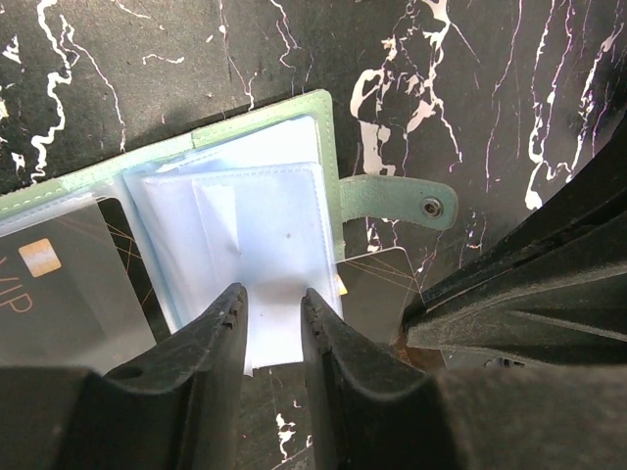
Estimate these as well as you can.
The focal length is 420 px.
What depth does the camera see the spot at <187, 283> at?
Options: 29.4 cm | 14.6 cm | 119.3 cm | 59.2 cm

14.6 cm

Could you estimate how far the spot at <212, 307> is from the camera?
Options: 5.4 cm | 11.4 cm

11.4 cm

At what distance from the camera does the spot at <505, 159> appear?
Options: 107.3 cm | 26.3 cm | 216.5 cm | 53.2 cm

26.3 cm

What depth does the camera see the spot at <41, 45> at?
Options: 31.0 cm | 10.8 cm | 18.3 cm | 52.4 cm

10.8 cm

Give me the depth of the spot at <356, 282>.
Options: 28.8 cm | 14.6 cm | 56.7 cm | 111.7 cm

14.6 cm

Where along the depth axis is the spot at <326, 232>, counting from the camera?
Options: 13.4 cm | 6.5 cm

13.4 cm

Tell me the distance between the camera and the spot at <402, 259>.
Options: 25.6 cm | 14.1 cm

14.1 cm

